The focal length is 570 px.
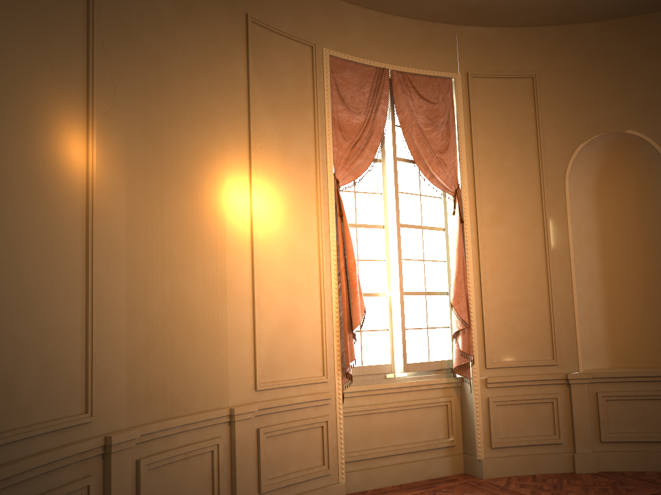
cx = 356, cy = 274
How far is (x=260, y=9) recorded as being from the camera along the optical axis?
14.6 ft

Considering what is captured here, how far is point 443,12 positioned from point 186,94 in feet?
9.06

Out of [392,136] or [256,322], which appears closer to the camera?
[256,322]

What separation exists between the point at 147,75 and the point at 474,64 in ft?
10.7

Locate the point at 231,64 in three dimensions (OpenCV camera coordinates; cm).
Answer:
(-91, -153, 416)

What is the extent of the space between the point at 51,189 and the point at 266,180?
1.81 m

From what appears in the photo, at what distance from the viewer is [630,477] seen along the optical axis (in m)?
4.95

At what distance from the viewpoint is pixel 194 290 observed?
3.69m

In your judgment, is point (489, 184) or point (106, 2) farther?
point (489, 184)

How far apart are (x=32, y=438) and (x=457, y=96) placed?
4481 mm

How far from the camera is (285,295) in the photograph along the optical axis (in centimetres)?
435

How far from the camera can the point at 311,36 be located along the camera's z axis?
480cm

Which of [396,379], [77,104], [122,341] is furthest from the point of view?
[396,379]

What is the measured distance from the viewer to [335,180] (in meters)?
4.82

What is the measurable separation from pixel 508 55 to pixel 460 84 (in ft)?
1.94

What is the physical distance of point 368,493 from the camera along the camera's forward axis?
479 centimetres

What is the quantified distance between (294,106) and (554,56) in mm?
2727

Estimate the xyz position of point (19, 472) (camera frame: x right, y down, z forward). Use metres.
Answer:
(-1.39, 0.82, 2.35)

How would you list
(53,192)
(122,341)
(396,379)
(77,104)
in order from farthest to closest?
(396,379), (122,341), (77,104), (53,192)

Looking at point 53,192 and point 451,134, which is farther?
point 451,134

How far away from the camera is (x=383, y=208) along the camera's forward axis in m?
5.27

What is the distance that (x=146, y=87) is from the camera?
3.46 m

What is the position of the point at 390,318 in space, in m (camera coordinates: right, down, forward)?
(0.30, 0.40, 5.16)
